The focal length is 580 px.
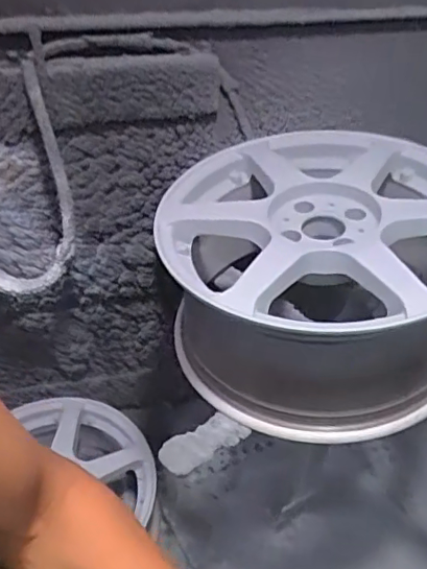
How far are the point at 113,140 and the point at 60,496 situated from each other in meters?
0.762

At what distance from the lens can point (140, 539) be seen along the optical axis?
0.398 meters

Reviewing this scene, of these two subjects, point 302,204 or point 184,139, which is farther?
point 184,139

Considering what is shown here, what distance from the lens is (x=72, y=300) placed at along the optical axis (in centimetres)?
125.1

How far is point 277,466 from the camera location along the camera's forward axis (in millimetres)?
1502

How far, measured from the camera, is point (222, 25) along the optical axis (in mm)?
968

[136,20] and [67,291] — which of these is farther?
[67,291]

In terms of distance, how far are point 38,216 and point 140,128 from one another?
249 millimetres

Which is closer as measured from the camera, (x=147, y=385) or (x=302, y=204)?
(x=302, y=204)

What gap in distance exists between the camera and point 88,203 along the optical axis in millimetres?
1114

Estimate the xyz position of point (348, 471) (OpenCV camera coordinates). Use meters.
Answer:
(0.350, 0.486, 1.484)

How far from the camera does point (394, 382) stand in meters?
0.707

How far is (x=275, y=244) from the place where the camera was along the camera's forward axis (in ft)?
2.411

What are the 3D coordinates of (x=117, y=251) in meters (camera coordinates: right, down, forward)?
(-0.193, -0.067, 1.190)

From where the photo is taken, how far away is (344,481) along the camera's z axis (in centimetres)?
147.9

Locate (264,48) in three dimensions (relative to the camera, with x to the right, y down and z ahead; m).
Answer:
(0.090, -0.410, 1.031)

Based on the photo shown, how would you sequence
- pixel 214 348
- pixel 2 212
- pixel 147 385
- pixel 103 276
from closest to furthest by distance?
pixel 214 348 → pixel 2 212 → pixel 103 276 → pixel 147 385

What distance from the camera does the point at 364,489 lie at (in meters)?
1.464

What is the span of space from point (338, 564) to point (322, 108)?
3.481ft

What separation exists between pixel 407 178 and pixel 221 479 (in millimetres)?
968

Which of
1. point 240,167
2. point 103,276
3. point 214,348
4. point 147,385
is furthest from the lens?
point 147,385

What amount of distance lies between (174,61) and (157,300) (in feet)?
1.733

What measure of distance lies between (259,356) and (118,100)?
50.2 cm
